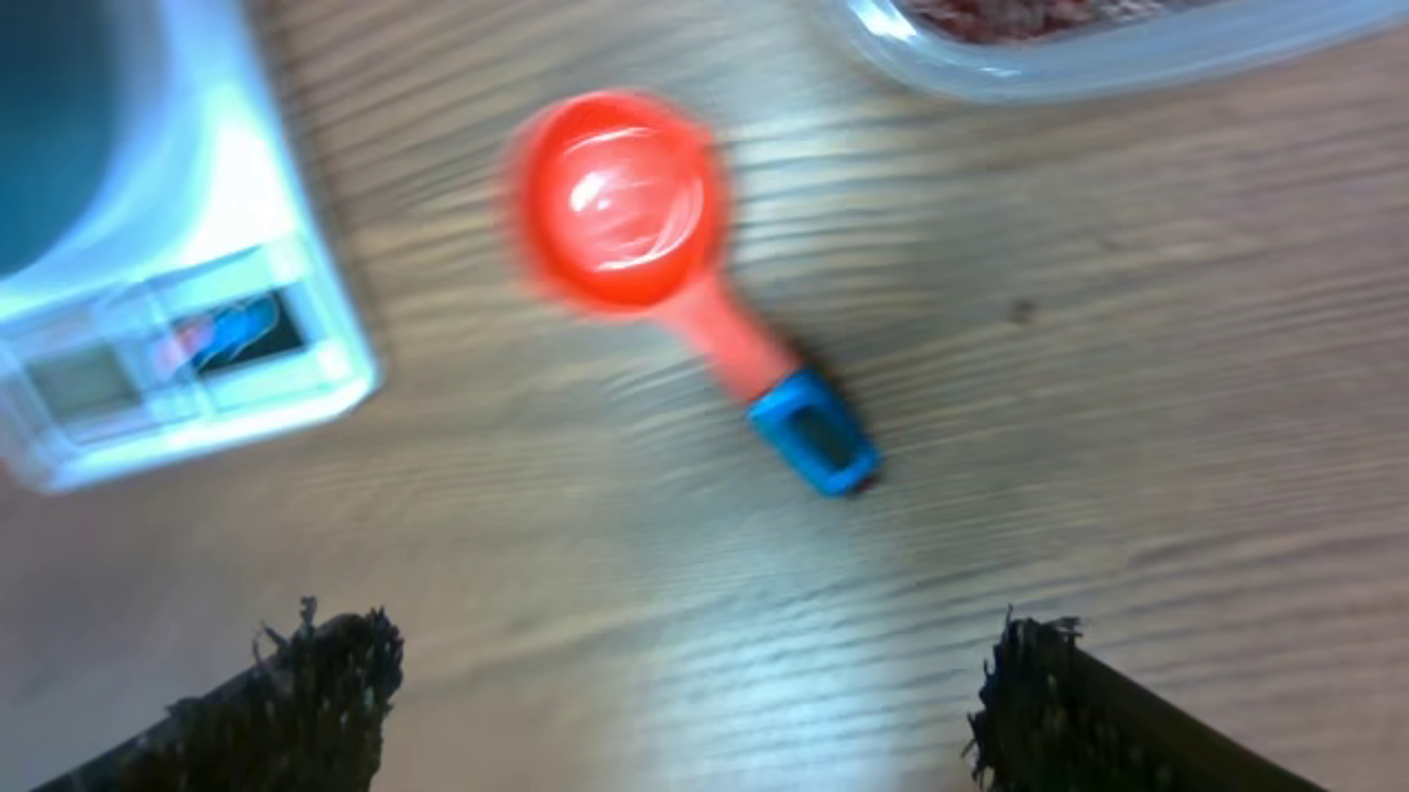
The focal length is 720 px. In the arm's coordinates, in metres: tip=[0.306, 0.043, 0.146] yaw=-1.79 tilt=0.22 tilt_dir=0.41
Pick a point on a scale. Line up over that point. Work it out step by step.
Scale: at (183, 342)
Going straight down, the gripper lands at: (756, 394)
Error right in the image ≈ -0.210 m
Error up in the image ≈ 0.010 m
Image right, in the arm's axes = (cos(yaw), sin(yaw)) = (cos(-1.79), sin(-1.79)) = (-0.217, -0.976)
Image up, in the arm's axes = (-sin(yaw), cos(yaw)) = (0.976, -0.217)
Move = error right × image right + error up × image up = -0.210 × (-0.217, -0.976) + 0.010 × (0.976, -0.217) = (0.055, 0.203) m
Goal = tip + move = (0.306, 0.043) + (0.055, 0.203) = (0.361, 0.246) m
Distance to move = √(0.055² + 0.203²) = 0.210 m
Lined up to begin with (within 0.02 m)? 0.210 ≥ 0.02, so no
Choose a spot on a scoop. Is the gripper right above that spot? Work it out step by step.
Scoop: at (619, 212)
Going straight down, the gripper lands at: (756, 394)
Error right in the image ≈ -0.044 m
Error up in the image ≈ 0.056 m
Image right, in the arm's axes = (cos(yaw), sin(yaw)) = (cos(-1.79), sin(-1.79)) = (-0.217, -0.976)
Image up, in the arm's axes = (-sin(yaw), cos(yaw)) = (0.976, -0.217)
Move = error right × image right + error up × image up = -0.044 × (-0.217, -0.976) + 0.056 × (0.976, -0.217) = (0.064, 0.031) m
Goal = tip + move = (0.306, 0.043) + (0.064, 0.031) = (0.370, 0.074) m
Distance to move = √(0.064² + 0.031²) = 0.071 m
Lined up (within 0.02 m)? 0.071 ≥ 0.02, so no
